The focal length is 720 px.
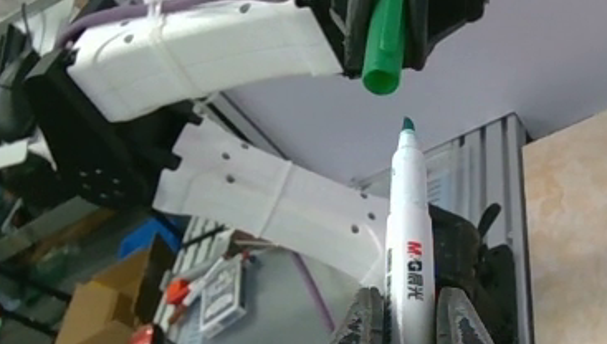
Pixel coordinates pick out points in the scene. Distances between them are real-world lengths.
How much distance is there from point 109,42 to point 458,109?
48.6cm

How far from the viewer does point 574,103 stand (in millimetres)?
819

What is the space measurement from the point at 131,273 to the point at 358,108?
1.848 m

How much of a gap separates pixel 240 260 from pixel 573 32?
525 millimetres

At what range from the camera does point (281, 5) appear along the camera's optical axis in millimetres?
414

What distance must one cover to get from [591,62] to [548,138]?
0.332ft

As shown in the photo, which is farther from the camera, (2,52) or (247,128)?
(247,128)

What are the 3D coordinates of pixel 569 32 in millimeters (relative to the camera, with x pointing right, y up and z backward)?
(294, 156, -758)

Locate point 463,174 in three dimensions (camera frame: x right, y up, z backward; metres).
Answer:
(0.192, -0.003, -0.833)

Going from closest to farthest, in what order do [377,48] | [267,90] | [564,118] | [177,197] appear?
[377,48]
[177,197]
[564,118]
[267,90]

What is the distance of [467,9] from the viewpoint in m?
0.276

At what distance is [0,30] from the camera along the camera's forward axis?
88.5cm

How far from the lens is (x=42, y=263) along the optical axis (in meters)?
3.692

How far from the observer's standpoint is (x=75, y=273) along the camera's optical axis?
11.014ft

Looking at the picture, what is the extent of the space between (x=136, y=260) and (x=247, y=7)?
2.272m

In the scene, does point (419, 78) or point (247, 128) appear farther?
point (247, 128)

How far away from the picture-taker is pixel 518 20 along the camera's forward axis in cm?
76.1

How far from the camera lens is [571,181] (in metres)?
0.709

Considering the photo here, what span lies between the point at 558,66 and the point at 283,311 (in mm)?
441

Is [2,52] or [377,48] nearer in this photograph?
[377,48]

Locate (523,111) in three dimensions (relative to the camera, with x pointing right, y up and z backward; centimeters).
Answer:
(26.7, 7.4, -84.1)

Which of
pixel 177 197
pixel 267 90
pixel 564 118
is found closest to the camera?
pixel 177 197

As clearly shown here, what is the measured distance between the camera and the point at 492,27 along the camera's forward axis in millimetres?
774
